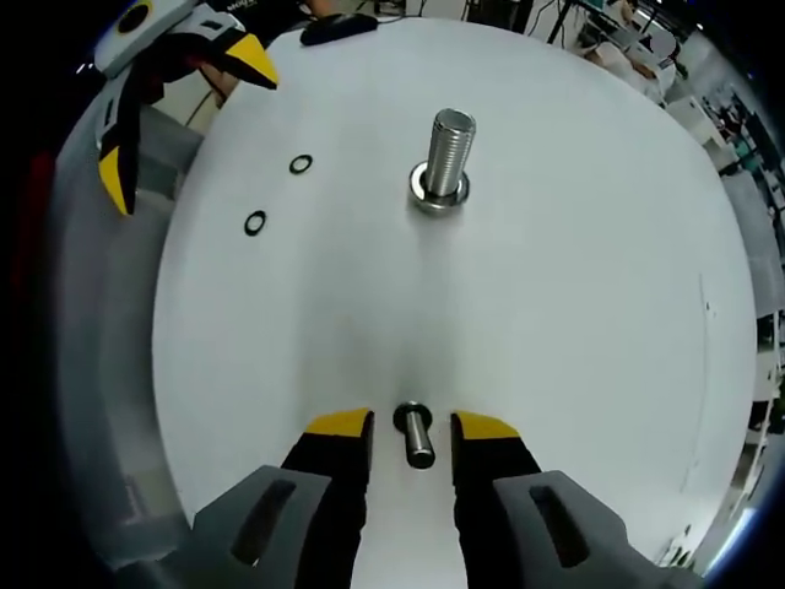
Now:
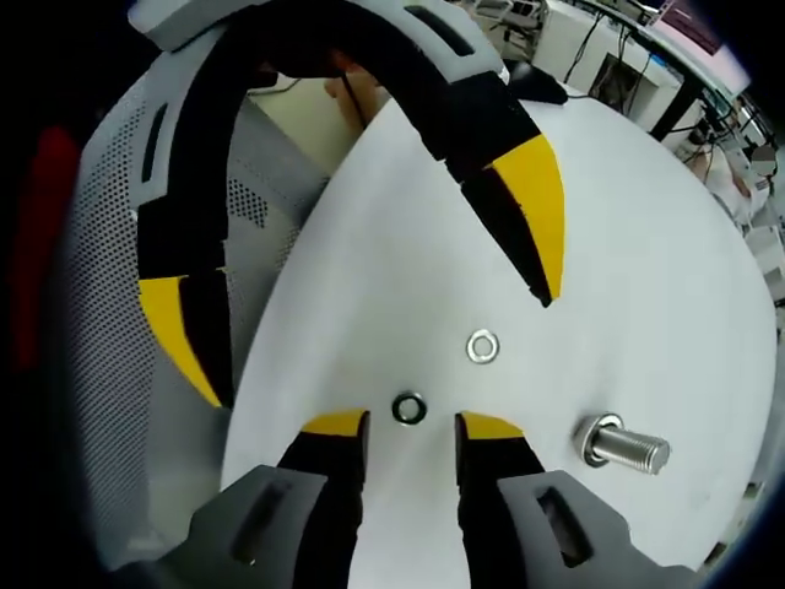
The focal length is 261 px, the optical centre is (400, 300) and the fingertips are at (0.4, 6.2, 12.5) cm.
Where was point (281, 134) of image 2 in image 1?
[168, 119]
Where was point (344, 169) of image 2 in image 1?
[216, 129]
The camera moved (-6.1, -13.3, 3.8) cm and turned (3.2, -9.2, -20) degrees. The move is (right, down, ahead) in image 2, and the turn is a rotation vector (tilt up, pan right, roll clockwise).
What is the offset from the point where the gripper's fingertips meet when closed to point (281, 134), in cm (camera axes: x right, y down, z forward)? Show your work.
Match in image 1: (168, 119)
Lens distortion: too large to triangulate
Depth by eye: about 13.5 cm
Right of the camera: about -8.0 cm
Down from the camera: about -11.1 cm
From the fingertips = (right, down, depth) - fingertips = (-8.0, -11.1, 13.5) - (0.4, 6.2, 12.5) = (-8.4, -17.3, 1.0) cm
Would the fingertips close on that exact spot? no
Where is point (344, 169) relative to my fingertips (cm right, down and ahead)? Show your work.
Match in image 1: (216, 129)
Lens distortion: too large to triangulate
Depth by eye: about 18.0 cm
Right of the camera: about -4.4 cm
Down from the camera: about -10.1 cm
From the fingertips = (right, down, depth) - fingertips = (-4.4, -10.1, 18.0) - (0.4, 6.2, 12.5) = (-4.8, -16.3, 5.5) cm
Would the fingertips close on that exact spot? no
